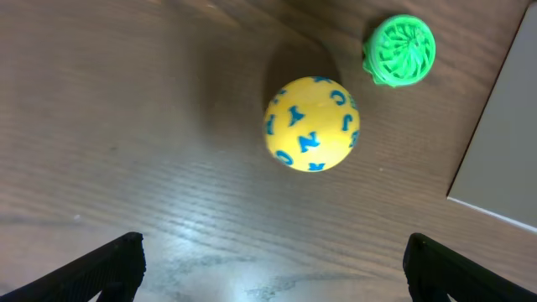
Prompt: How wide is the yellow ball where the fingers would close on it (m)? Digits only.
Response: 0.061

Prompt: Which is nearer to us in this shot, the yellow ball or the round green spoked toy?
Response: yellow ball

